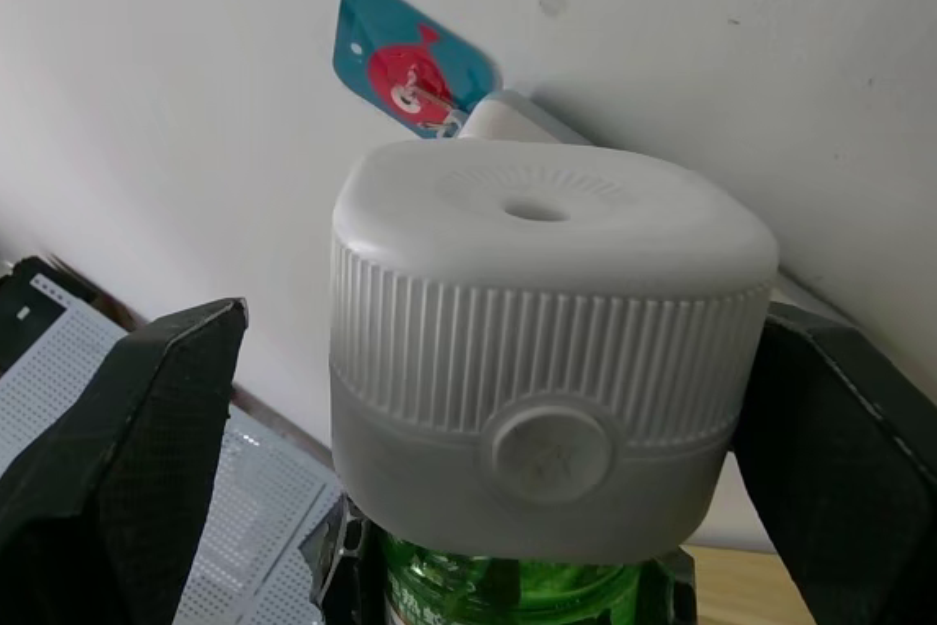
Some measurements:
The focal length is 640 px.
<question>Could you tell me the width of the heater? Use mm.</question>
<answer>50 mm</answer>
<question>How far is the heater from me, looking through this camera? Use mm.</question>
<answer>67 mm</answer>
